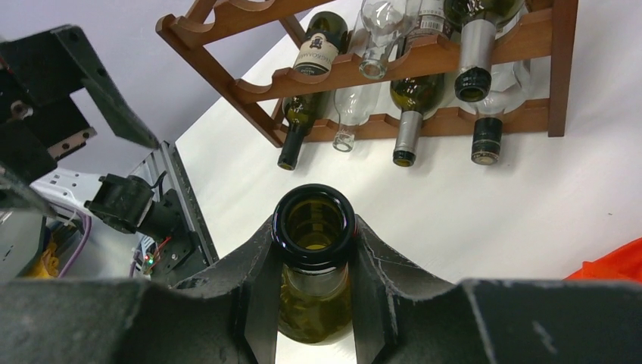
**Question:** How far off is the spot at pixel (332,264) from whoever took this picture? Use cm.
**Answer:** 12.4

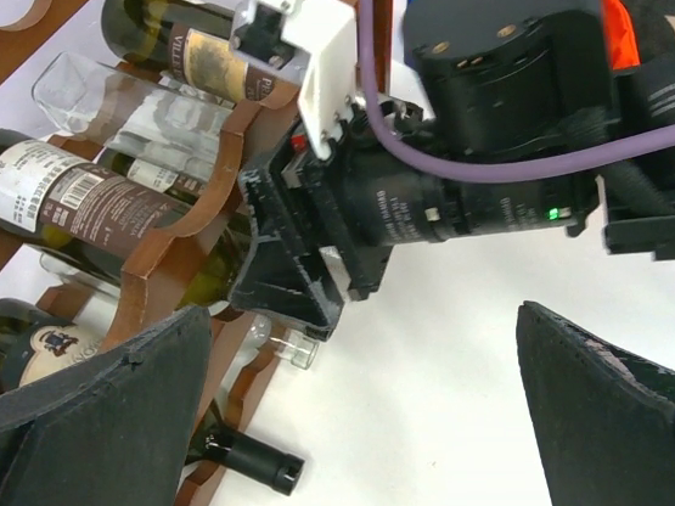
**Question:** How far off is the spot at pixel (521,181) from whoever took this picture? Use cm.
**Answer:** 19.8

